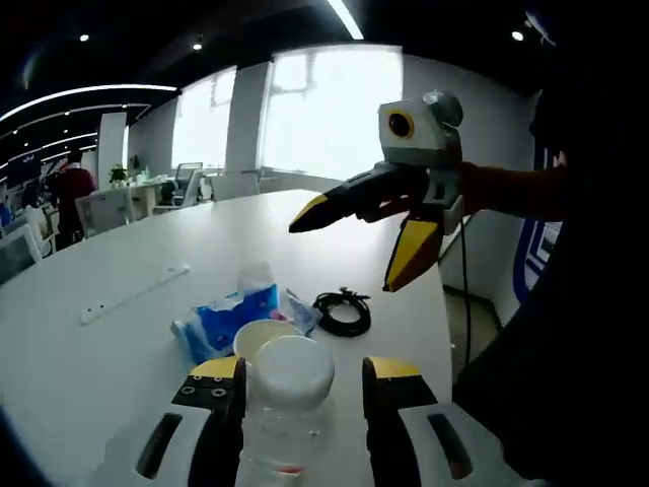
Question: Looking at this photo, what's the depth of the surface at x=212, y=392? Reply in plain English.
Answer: It's 0.2 feet away.

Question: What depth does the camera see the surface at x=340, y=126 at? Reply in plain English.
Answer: Close to 7.0 feet.

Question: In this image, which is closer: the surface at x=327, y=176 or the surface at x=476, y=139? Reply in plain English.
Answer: It looks like the surface at x=476, y=139 is nearer.

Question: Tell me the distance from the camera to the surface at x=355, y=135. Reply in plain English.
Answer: It's about 6.8 feet away.

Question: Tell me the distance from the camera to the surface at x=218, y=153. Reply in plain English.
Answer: Estimated at 9.9 feet.

